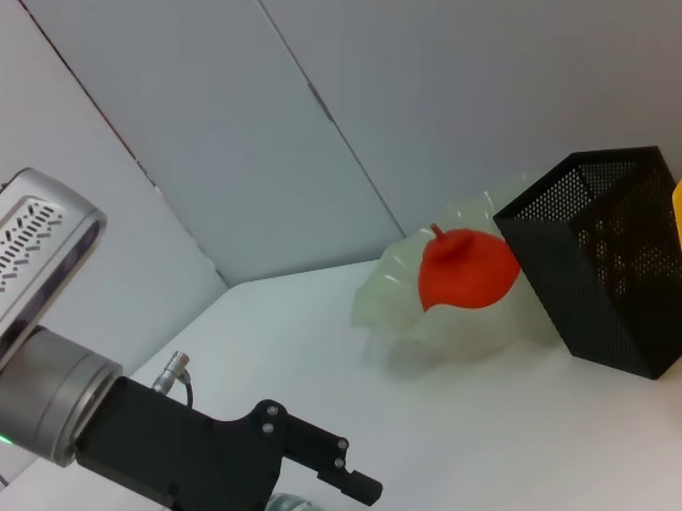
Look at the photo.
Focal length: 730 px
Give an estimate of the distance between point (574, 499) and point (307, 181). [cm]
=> 55.4 cm
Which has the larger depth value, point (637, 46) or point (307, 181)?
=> point (307, 181)
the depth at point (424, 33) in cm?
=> 63.4 cm
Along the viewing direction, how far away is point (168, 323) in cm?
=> 106.2 cm
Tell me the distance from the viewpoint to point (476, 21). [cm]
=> 59.7 cm
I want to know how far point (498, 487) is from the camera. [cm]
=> 40.8 cm
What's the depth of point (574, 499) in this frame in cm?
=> 37.1 cm
